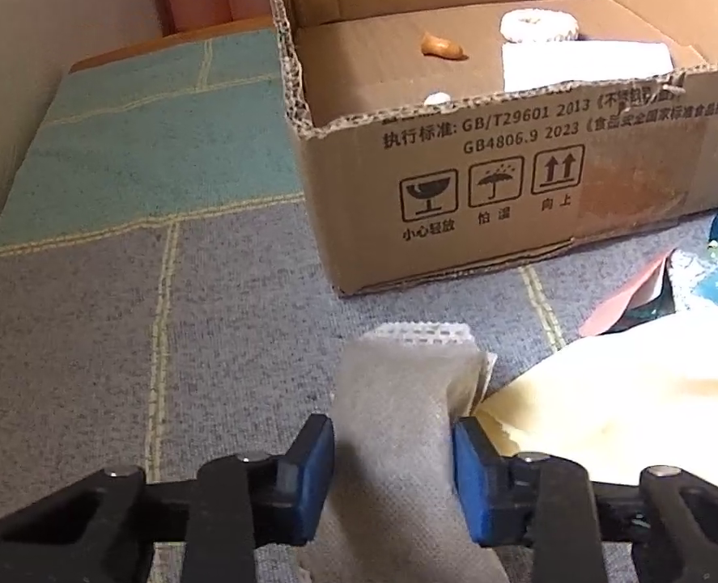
Operator: Depth difference? the white folded cloth at pixel (588,64) vs. the surface at (385,570).
Options: 27.9 centimeters | 17.4 centimeters
Robot: 17.4 centimeters
Operator: What's the range from the camera to the white scrunchie at pixel (537,27)?
Options: 33.0 centimeters | 15.3 centimeters
Robot: 33.0 centimeters
Operator: The open cardboard box at pixel (564,165) — depth?
Options: 30.7 centimeters | 20.4 centimeters
Robot: 20.4 centimeters
